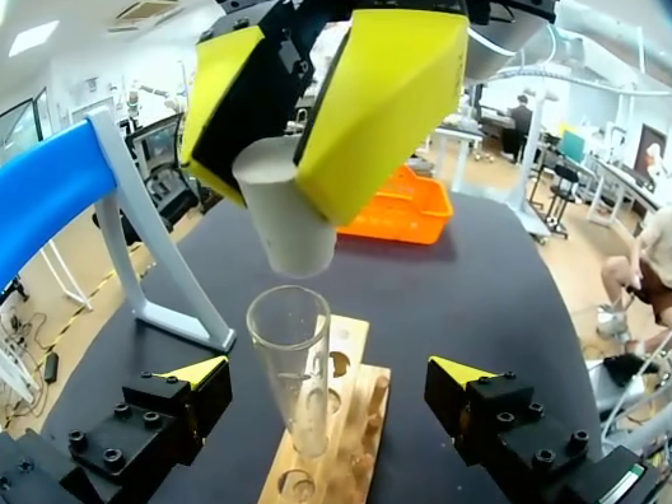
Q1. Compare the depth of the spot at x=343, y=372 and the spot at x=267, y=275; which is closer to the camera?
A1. spot at x=343, y=372

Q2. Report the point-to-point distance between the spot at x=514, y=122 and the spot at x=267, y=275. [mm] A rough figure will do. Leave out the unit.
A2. 4838

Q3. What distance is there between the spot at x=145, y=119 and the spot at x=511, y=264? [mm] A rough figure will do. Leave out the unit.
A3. 3174

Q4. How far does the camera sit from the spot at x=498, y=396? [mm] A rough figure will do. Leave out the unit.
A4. 69

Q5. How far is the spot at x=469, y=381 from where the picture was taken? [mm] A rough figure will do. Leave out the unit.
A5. 87

